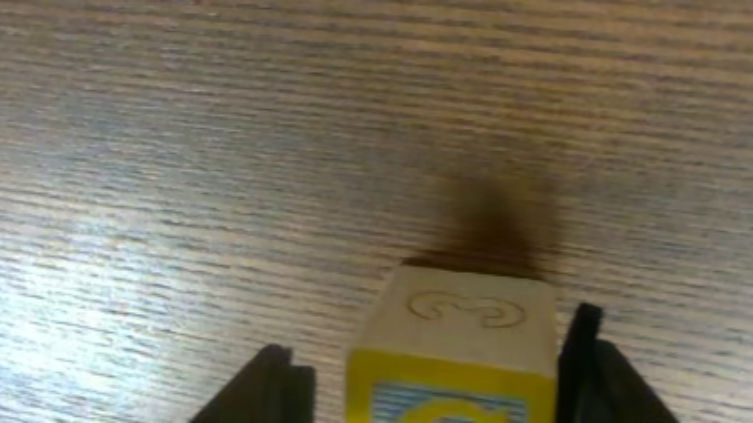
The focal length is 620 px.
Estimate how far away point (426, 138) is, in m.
0.109
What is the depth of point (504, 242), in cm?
11.0
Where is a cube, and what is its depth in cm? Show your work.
Pixel: (454, 349)
Opposite edges: (348, 382), (556, 386)
Size in the image = sqrt((556 - 348)^2 + (386 - 382)^2) = 208 px
Physical size: about 2.6 cm
Depth = focal length * physical size / size in the image = 620 * 2.6 / 208 = 7.8 cm
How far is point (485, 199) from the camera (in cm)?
10.9
